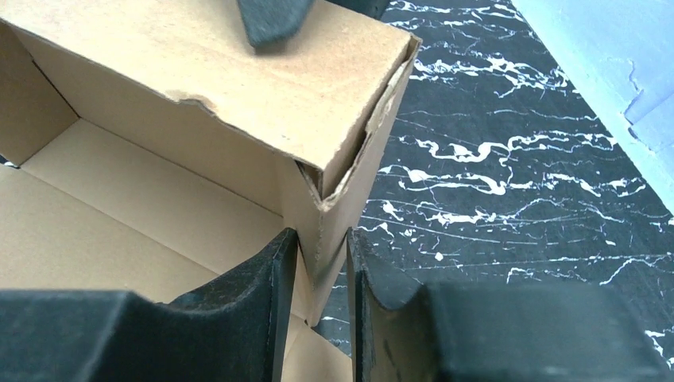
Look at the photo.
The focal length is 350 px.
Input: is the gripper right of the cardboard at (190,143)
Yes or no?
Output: yes
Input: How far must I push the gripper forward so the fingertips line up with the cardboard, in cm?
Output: 9.5 centimetres
